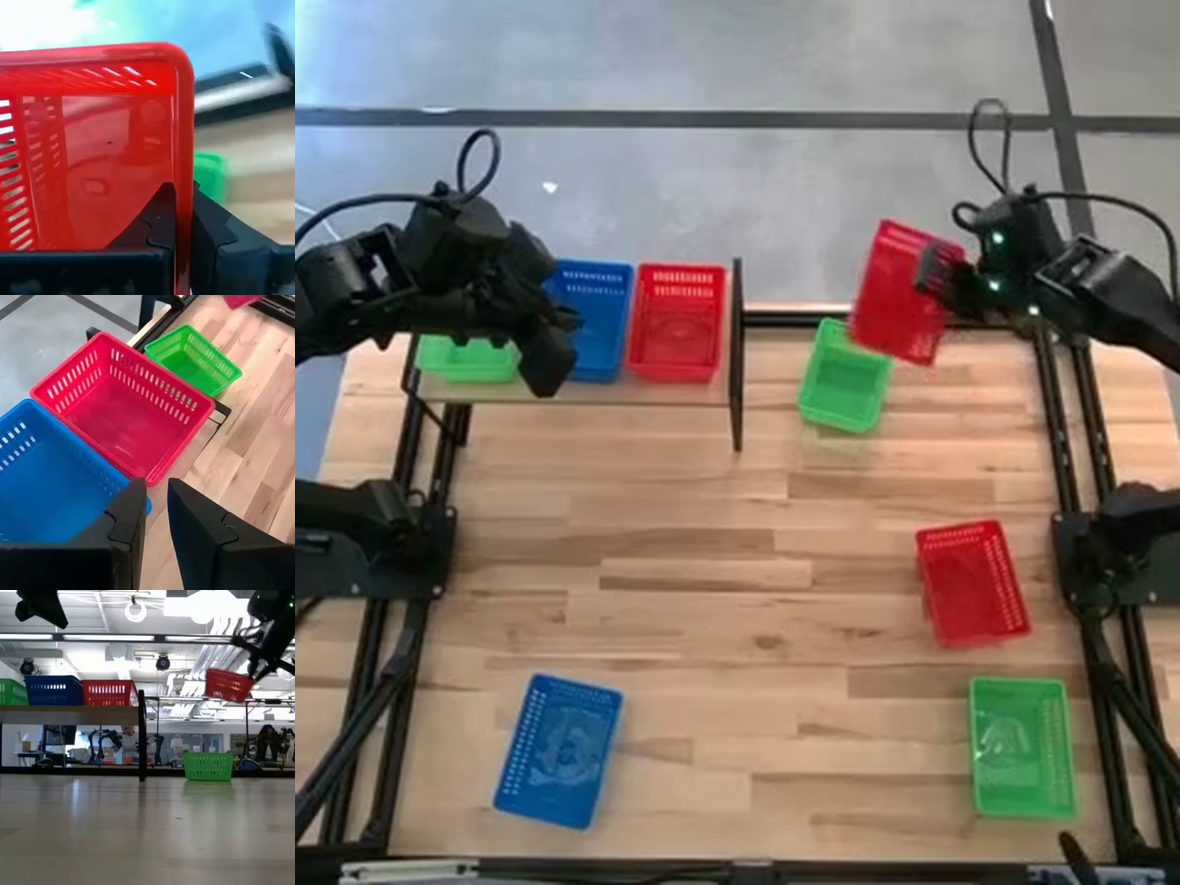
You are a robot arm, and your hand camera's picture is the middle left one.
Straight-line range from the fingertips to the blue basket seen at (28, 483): 199 millimetres.
